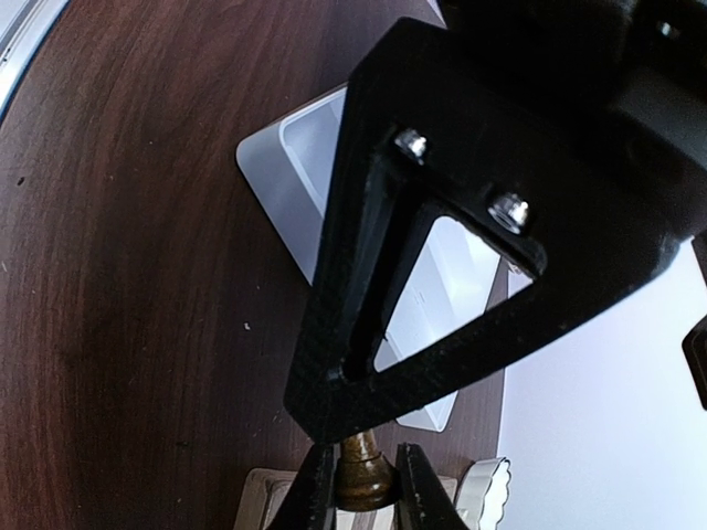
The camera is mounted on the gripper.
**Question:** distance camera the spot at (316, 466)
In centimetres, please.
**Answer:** 7.9 cm

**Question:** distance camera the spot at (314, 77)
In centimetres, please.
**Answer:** 26.5 cm

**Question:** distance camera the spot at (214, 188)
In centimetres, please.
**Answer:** 19.3 cm

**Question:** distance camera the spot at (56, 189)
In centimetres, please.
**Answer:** 12.4 cm

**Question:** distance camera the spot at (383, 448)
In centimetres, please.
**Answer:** 30.3 cm

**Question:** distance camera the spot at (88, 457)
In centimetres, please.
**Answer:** 12.2 cm

